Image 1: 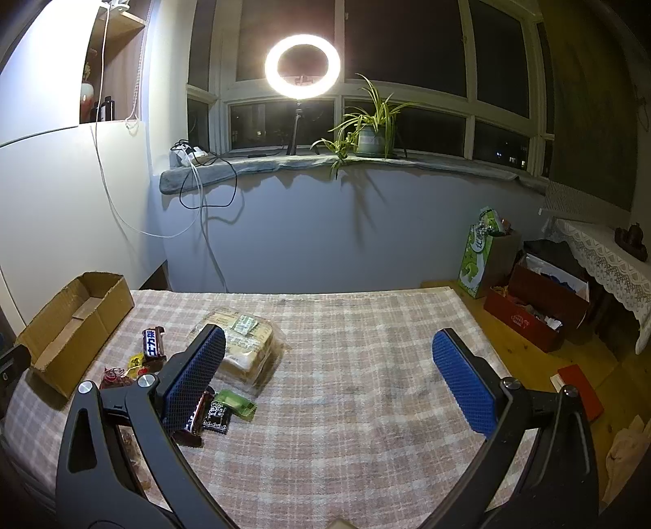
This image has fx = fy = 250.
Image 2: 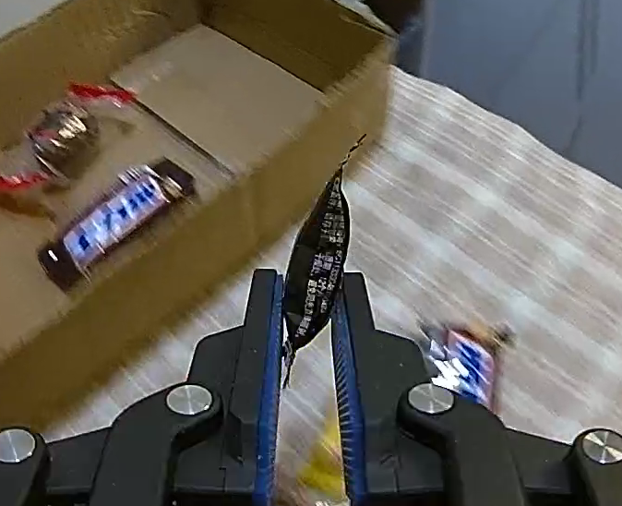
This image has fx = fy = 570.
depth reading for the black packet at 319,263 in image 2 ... 11.7 cm
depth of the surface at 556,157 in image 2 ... 28.5 cm
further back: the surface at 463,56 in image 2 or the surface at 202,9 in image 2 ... the surface at 463,56 in image 2
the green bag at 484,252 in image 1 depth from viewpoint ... 72.5 cm
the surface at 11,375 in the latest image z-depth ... 17.7 cm
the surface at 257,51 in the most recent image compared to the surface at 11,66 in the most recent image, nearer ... the surface at 11,66 in the most recent image
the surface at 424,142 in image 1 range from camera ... 139.4 cm
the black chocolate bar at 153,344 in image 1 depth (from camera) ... 27.5 cm
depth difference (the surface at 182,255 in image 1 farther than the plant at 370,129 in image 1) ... 14.4 cm
